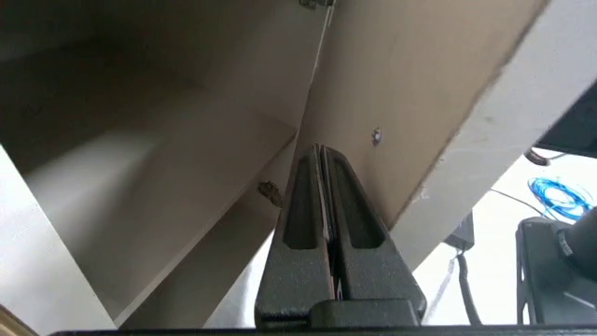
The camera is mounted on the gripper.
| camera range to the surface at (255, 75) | 20 inches |
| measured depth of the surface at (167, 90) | 21 inches |
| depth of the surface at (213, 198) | 15 inches |
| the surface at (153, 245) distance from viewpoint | 13 inches |
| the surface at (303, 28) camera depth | 17 inches |
